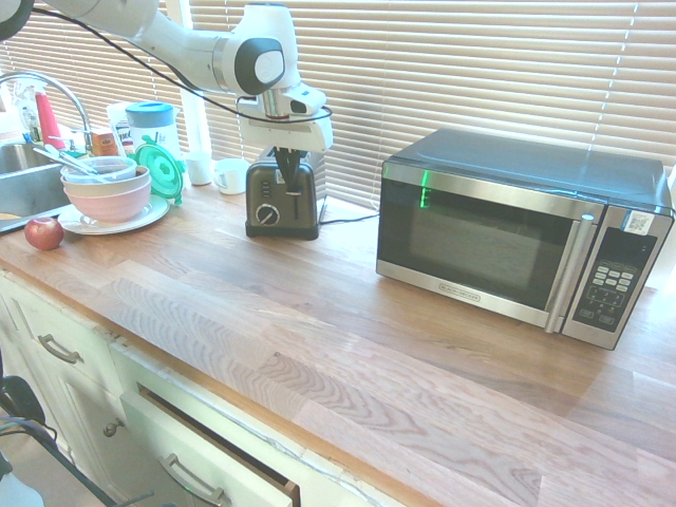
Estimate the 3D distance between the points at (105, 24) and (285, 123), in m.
0.370
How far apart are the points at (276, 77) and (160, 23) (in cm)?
18.1
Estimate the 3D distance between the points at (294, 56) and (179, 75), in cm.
19.6
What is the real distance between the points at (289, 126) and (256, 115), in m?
0.074
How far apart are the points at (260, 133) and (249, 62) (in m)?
0.212
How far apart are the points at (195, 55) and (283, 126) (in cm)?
20.0
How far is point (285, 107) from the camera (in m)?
0.753
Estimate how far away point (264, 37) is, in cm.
65.0
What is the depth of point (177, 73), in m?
0.696
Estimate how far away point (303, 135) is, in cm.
79.8
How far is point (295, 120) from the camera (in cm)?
78.6
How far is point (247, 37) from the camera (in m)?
0.632
